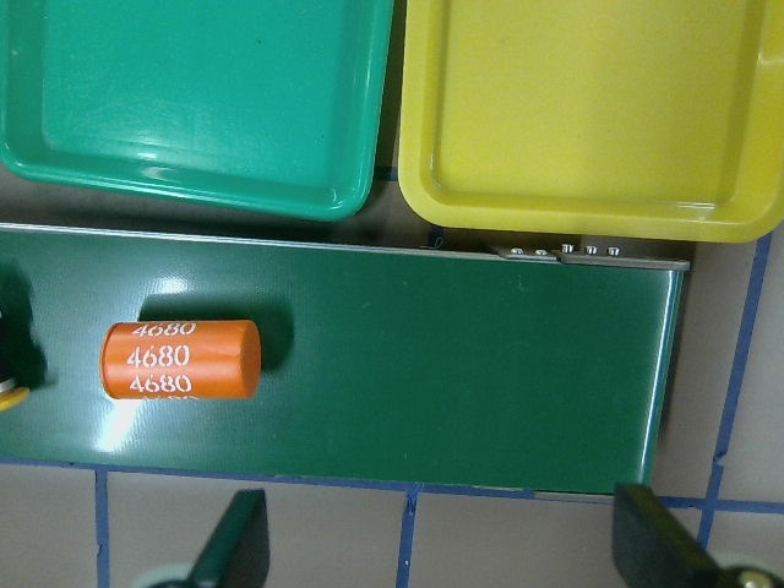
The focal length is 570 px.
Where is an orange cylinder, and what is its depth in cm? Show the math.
Pixel: (167, 358)
Edges: (100, 360), (261, 358)
Size in pixels = sqrt((261 - 100)^2 + (360 - 358)^2) = 161 px
True size ≈ 8.9 cm
Distance = focal length * true size / size in pixels = 570 * 8.9 / 161 = 31.5 cm
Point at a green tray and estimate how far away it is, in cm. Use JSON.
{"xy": [240, 104], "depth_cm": 38.9}
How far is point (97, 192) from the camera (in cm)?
40.1
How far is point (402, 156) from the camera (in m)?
0.371
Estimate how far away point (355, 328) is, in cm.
35.1
